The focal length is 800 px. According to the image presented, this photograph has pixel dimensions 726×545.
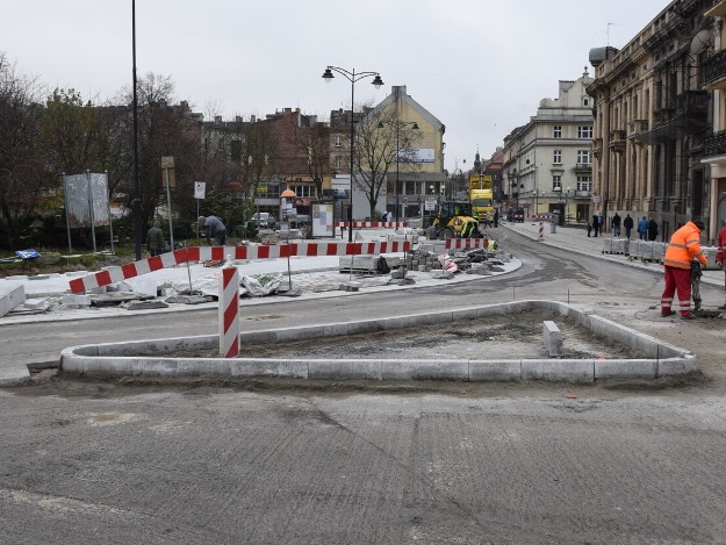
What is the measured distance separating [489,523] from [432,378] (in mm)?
3625

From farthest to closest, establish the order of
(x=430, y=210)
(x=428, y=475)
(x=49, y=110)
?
(x=430, y=210) > (x=49, y=110) > (x=428, y=475)

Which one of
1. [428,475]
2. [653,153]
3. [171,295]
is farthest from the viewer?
[653,153]

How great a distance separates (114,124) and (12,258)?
19.6 metres

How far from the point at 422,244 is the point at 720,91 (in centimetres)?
1729

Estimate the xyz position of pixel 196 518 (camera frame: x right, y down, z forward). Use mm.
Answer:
(-948, 1405, 4581)

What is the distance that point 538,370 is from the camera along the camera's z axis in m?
8.08

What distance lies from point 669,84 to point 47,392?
43.7 metres

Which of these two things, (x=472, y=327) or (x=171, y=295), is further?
(x=171, y=295)

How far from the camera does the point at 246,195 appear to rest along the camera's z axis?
6343 centimetres

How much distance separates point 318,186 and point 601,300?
5039 cm

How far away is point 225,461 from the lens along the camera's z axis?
220 inches

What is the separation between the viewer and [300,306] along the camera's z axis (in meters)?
16.3

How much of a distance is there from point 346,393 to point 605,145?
195ft

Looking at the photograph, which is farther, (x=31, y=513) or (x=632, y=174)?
(x=632, y=174)

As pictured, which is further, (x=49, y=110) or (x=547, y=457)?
(x=49, y=110)

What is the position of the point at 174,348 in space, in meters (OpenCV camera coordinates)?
(-2.26, 0.91, 9.60)

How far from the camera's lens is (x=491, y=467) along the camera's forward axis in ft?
17.9

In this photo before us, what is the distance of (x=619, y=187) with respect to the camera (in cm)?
5851

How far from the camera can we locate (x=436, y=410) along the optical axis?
7.00 meters

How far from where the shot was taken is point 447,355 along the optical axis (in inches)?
379

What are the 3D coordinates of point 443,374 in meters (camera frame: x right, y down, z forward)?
(0.81, 1.03, 8.11)

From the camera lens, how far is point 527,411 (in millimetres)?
6957
